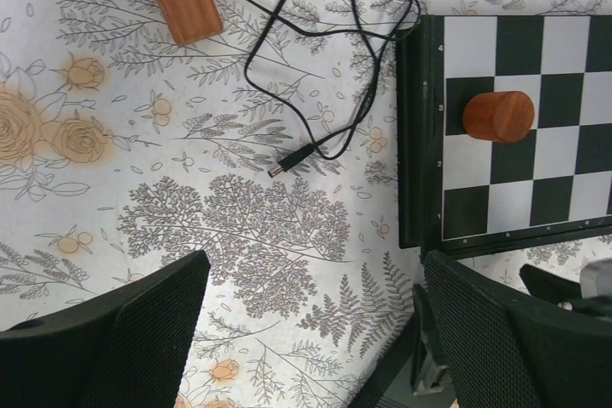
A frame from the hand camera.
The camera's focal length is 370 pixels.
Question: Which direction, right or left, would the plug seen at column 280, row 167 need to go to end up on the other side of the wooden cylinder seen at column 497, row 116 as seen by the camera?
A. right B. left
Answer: A. right

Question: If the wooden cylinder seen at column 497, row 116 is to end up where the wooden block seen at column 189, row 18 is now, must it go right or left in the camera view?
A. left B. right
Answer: A. left

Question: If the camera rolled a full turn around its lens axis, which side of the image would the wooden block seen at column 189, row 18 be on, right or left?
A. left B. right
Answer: A. left

